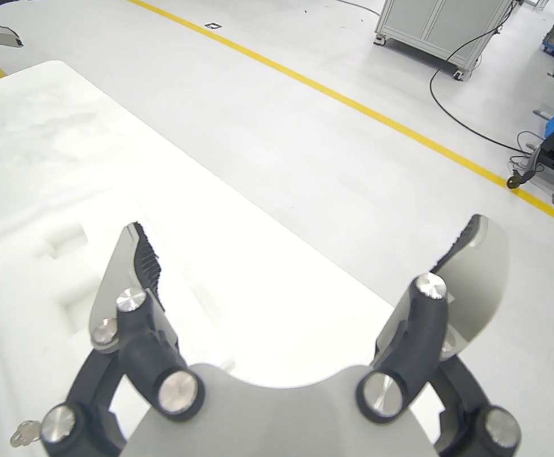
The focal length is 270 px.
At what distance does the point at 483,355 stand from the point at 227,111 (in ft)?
5.46

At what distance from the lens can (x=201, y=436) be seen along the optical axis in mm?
55

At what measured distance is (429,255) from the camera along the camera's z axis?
114.9 centimetres

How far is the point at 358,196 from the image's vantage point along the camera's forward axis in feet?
4.23

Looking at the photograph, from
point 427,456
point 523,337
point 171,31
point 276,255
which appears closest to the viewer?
point 427,456

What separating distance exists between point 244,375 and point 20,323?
0.791 feet

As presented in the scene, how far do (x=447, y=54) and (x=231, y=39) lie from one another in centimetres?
190.7

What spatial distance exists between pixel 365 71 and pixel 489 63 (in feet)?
5.99

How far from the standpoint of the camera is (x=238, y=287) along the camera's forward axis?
1.178ft

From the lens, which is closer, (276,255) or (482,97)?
(276,255)

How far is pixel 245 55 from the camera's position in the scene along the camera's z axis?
194.3 centimetres

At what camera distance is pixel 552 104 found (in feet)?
7.52

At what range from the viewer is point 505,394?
2.863 ft

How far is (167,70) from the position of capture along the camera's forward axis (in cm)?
171.5

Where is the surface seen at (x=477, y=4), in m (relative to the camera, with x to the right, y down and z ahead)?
(1.594, -1.776, 1.822)

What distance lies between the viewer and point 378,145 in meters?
1.52

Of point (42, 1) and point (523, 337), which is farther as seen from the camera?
point (42, 1)

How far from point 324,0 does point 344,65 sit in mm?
1683

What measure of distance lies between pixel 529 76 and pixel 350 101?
2.67 meters

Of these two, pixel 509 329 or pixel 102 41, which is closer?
pixel 509 329

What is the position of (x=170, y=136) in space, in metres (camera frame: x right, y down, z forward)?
(-0.561, -0.470, 1.377)

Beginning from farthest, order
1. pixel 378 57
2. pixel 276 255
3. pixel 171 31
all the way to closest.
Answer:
pixel 378 57, pixel 171 31, pixel 276 255

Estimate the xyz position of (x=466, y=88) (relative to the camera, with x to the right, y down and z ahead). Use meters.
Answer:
(1.664, -1.229, 2.159)
